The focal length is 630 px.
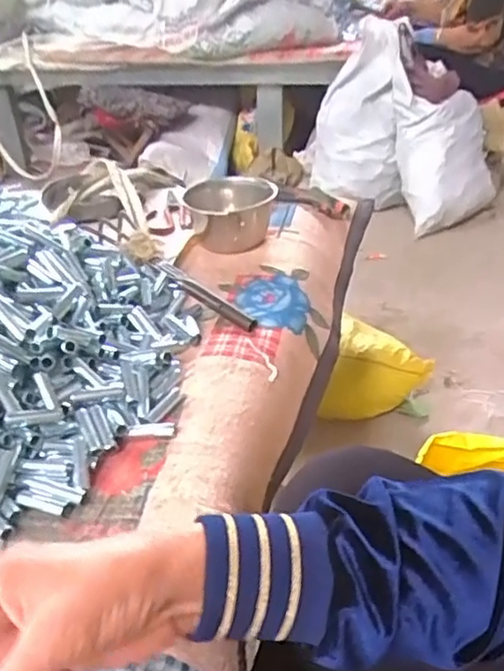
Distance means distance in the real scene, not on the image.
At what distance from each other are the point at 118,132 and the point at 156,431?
212.8cm

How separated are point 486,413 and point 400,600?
113.2 centimetres

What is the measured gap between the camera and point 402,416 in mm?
1356

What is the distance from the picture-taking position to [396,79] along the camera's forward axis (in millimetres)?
2206

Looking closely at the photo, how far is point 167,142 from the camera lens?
2.354m

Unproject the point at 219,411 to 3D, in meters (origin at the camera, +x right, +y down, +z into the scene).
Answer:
(-0.028, 0.066, 0.540)

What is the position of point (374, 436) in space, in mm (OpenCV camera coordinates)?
(263, 219, 1351)

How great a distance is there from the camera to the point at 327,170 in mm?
2402

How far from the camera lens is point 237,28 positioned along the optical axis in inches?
92.65

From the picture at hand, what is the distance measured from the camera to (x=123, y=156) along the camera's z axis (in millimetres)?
2562

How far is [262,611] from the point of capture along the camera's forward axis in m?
0.291

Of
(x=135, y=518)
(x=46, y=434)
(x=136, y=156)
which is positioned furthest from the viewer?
(x=136, y=156)

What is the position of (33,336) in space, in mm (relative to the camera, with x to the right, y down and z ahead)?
(-184, 1, 531)

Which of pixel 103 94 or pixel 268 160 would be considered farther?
pixel 268 160

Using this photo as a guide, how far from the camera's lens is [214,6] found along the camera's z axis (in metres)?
2.298

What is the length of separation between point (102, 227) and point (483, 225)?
1.941 meters

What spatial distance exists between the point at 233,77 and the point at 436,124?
790 millimetres

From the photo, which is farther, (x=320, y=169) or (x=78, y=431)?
(x=320, y=169)

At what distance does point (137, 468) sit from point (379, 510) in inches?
9.10

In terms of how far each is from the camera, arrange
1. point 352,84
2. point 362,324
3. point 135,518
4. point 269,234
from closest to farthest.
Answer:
point 135,518, point 269,234, point 362,324, point 352,84

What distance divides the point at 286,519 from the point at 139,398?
250 millimetres

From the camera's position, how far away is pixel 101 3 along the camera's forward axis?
8.451ft

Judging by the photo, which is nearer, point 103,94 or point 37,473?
point 37,473
